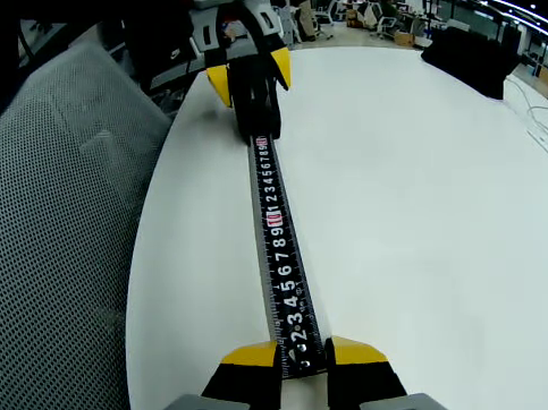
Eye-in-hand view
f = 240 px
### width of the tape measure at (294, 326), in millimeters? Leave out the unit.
25

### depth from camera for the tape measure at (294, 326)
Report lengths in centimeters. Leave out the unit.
12.4

